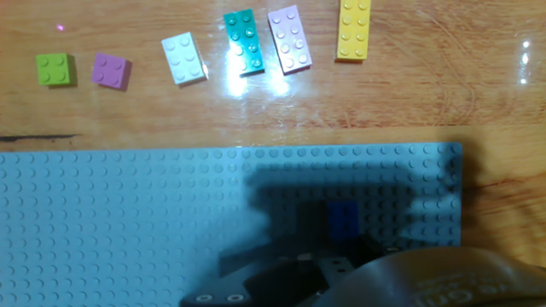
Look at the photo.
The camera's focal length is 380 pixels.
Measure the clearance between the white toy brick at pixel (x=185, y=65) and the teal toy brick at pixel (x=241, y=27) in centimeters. 1.7cm
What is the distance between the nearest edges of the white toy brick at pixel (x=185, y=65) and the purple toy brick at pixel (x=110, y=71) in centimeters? 2.1cm
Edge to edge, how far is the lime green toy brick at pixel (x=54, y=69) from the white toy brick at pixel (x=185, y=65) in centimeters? 4.9cm
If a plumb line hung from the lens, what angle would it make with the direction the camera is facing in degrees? 4 deg
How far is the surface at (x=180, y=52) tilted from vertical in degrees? 85 deg
